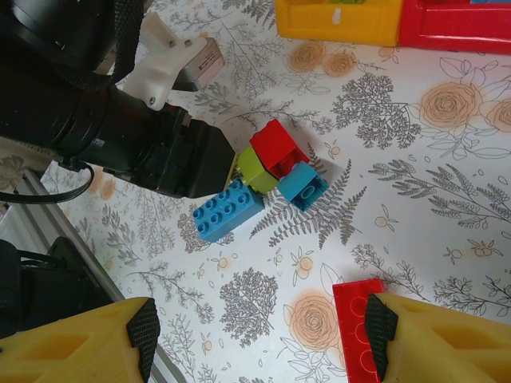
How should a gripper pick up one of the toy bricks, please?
Grip it gently by opposite sides.
how much to nudge the hand left or right for the red brick at pixel 351,318
[cm]
Right 6.1 cm
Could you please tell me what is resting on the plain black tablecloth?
The cloth is actually white with a floral print.
How much reach is still needed along the approach axis to get level with the red brick at pixel 351,318, in cm?
7.9 cm
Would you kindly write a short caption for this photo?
A robot gripper works among colourful toy bricks on a patterned surface.
